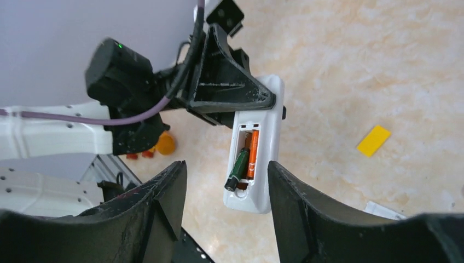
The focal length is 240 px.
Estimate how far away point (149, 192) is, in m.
0.092
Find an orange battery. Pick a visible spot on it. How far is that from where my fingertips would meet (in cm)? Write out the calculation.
Where the fingertips would meet: at (225, 165), depth ≈ 14.9 cm
Orange battery: at (252, 155), depth ≈ 21.2 cm
Forward = object depth − fingertip depth = 21.2 − 14.9 = 6.3 cm
Right of the fingertips ≈ 2.2 cm
Down from the fingertips ≈ -0.1 cm
Total distance = √(forward² + right² + down²) = √(6.3² + 2.2² + (-0.1)²) = 6.7 cm
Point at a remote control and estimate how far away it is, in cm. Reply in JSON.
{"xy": [262, 183], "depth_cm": 20.3}
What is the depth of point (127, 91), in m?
0.282
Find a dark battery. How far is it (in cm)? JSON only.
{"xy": [236, 170], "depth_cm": 21.0}
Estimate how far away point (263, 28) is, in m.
0.618
